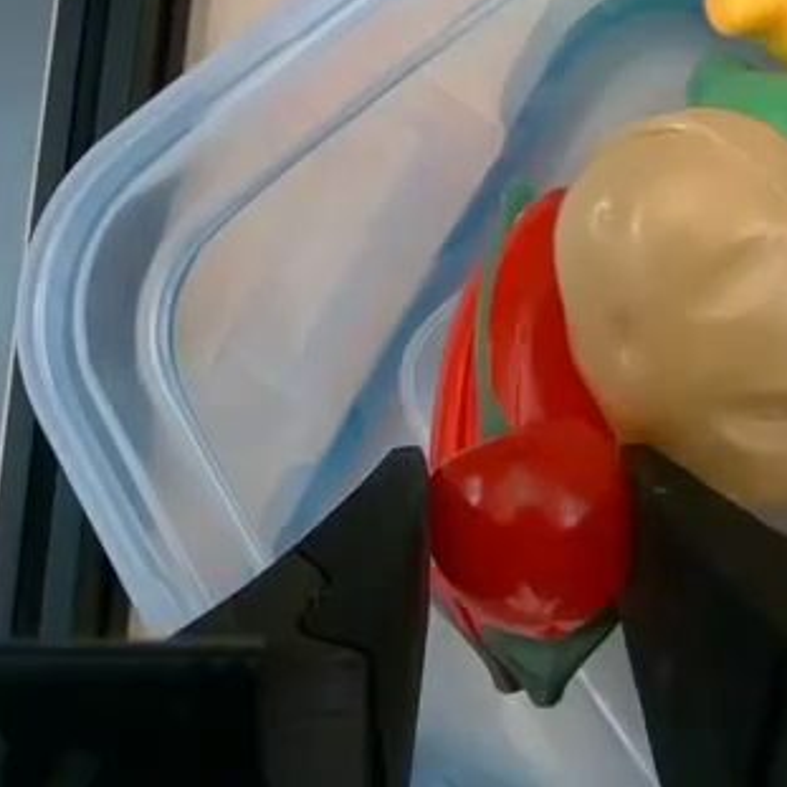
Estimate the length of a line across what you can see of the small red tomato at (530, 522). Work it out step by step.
Real size ≈ 2.3 cm
Edge pixels: (521, 429), (541, 636)
Size in pixels = √((541 − 521)² + (636 − 429)²) = 208 px
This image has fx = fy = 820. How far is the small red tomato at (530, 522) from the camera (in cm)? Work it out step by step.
Distance from the camera = focal length × real size / size in pixels = 820 × 2.3 / 208 = 9.1 cm
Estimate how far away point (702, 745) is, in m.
0.074
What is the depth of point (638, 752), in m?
0.144
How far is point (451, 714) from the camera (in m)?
0.149
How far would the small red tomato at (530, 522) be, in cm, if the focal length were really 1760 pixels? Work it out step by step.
Distance from the camera = focal length × real size / size in pixels = 1760 × 2.3 / 208 = 19.5 cm
